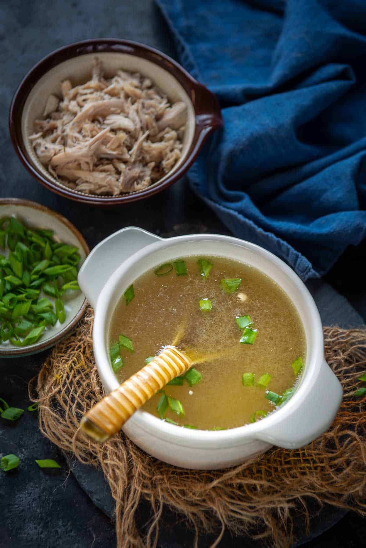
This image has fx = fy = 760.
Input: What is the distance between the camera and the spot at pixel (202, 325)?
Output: Roughly 45.9 centimetres from the viewpoint.
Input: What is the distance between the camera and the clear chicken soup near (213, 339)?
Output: Roughly 45.6 centimetres from the viewpoint.
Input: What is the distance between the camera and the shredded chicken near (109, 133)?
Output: Roughly 56.5 centimetres from the viewpoint.
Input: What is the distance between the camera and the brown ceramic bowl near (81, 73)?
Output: Roughly 59.3 centimetres from the viewpoint.
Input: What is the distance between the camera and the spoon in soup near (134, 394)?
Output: Roughly 39.5 centimetres from the viewpoint.
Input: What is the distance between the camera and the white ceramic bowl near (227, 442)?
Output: Roughly 41.0 centimetres from the viewpoint.
